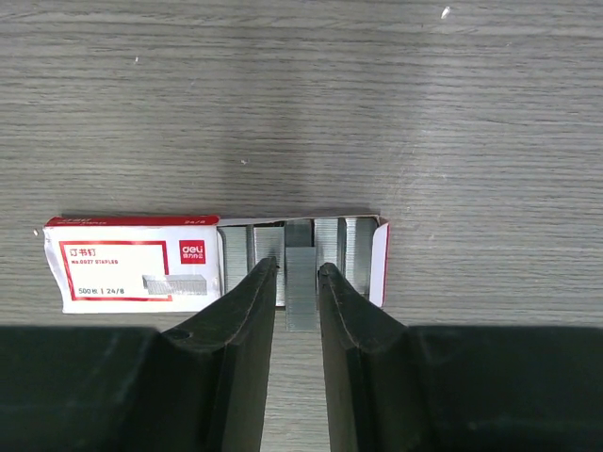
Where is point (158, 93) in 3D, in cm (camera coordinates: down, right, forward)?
(-5.0, -5.4, 13.8)

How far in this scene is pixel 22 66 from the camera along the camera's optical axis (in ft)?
0.441

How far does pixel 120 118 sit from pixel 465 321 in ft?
0.566

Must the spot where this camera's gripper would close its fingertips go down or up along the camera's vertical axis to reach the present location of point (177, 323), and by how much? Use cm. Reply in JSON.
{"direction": "down", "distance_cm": 2.7}

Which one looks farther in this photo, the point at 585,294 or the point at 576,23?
the point at 585,294

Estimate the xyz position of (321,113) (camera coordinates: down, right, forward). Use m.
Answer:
(-0.043, 0.007, 0.141)

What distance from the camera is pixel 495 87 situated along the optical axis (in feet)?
0.456

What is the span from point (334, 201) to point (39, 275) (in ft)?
0.437

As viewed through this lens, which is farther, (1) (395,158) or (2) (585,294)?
(2) (585,294)

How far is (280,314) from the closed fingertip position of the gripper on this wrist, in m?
0.030

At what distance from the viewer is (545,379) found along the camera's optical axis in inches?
1.25

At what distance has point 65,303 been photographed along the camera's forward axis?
0.500 ft

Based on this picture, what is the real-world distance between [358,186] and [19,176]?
0.137 m

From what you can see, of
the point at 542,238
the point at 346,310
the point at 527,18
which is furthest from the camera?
the point at 542,238

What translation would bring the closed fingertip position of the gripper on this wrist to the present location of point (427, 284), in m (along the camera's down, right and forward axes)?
(0.009, 0.058, 0.015)

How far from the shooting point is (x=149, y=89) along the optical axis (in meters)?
0.138

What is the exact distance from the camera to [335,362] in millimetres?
77

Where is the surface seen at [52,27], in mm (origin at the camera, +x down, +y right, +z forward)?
(-71, -90, 131)

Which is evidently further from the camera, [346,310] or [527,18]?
[527,18]

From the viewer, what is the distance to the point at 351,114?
14.1 cm

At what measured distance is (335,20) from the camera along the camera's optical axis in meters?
0.131

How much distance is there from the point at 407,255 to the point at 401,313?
29 millimetres

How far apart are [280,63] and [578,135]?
12.0 cm

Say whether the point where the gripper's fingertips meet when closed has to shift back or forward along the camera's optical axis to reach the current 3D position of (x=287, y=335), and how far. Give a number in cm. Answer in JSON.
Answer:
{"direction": "forward", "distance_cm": 2.3}

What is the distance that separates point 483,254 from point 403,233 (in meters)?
0.038

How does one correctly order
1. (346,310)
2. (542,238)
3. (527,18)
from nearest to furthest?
(346,310), (527,18), (542,238)

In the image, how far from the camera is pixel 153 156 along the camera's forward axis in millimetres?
145
